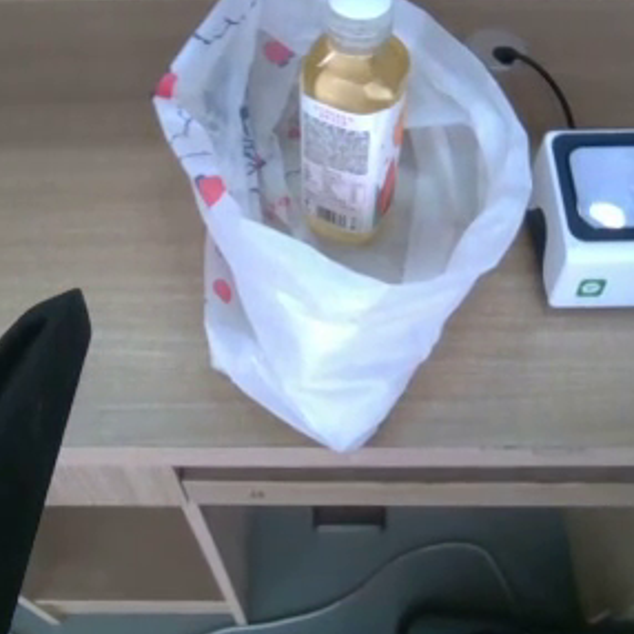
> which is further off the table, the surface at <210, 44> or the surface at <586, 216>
The surface at <210, 44> is higher.
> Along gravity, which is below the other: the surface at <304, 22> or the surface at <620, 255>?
The surface at <620, 255> is lower.
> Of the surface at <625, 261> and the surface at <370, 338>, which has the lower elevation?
It's the surface at <625, 261>.
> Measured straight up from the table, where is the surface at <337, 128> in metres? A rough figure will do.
Its height is 0.11 m.
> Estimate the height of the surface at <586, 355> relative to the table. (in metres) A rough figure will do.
Its height is 0.00 m.
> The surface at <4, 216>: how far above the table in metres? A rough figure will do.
It's 0.00 m up.
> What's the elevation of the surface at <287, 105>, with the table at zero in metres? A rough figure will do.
It's 0.03 m up.
